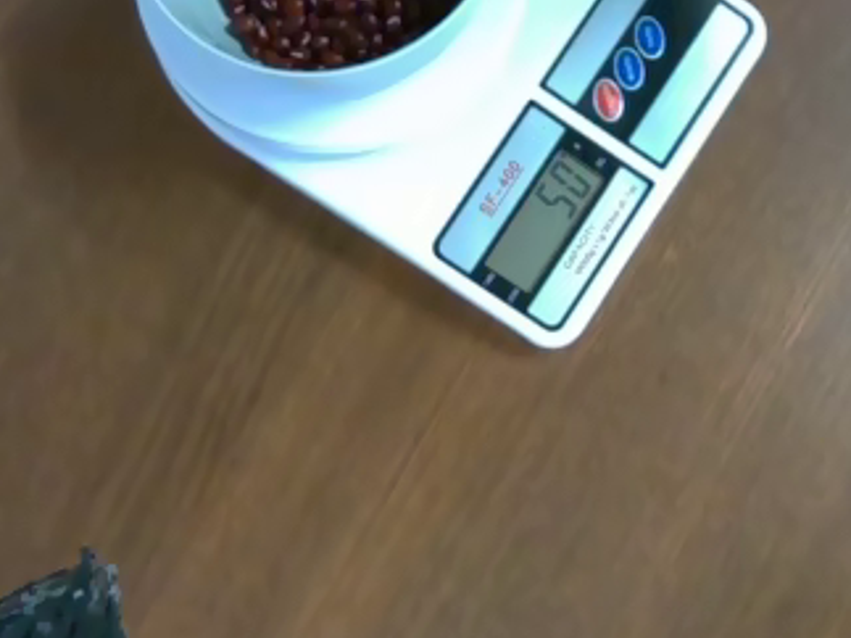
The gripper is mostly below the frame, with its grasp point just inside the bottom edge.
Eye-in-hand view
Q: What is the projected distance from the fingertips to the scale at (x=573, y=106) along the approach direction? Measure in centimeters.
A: Approx. 24.9 centimeters.
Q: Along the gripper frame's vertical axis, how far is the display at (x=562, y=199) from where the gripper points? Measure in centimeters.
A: It's 2.6 centimeters down in the gripper's frame.
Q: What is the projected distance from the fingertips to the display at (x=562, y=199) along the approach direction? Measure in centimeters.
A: Approx. 23.3 centimeters.
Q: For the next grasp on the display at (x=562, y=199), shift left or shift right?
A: Right, judging by the image.
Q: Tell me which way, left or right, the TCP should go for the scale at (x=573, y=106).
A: That's right.
